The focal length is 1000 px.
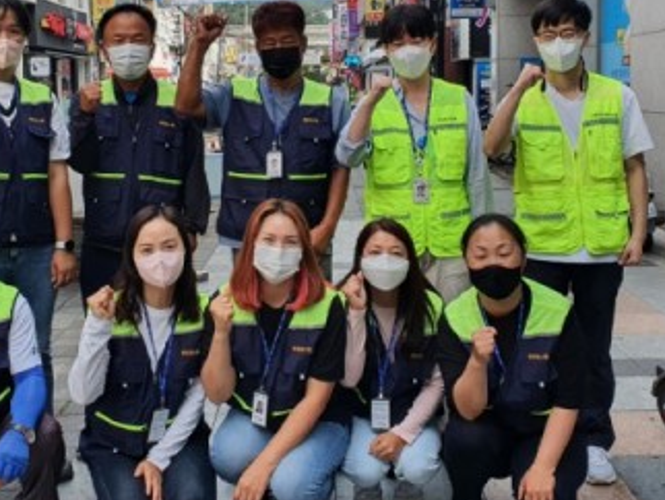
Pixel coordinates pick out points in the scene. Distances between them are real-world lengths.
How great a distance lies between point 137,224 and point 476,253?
3.57ft

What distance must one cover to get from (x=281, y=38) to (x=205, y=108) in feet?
1.40

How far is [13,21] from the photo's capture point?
3637 millimetres

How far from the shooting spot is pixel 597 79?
384cm

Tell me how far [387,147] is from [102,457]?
1523 millimetres

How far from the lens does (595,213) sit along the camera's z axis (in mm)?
3737

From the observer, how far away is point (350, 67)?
1813 inches

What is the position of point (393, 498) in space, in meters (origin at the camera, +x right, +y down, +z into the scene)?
(0.22, 0.89, 3.65)

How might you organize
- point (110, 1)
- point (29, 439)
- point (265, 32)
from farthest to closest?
1. point (110, 1)
2. point (265, 32)
3. point (29, 439)

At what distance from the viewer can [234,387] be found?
3276mm

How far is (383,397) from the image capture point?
342 cm

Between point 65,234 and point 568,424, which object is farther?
point 65,234

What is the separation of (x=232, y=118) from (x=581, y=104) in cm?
133

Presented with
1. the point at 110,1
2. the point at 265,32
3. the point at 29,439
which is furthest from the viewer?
the point at 110,1

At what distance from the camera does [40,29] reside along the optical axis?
105 feet

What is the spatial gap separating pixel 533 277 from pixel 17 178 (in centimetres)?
200

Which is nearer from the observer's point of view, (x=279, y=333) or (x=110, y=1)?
(x=279, y=333)

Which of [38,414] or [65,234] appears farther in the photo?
[65,234]

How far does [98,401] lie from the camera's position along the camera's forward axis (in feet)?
10.8

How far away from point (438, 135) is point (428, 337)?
2.65ft

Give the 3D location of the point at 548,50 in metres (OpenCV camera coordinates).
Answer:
(0.80, -0.74, 3.74)

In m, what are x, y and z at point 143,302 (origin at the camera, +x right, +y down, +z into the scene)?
(-0.62, 0.17, 3.27)

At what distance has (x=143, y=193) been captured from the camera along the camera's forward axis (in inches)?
150
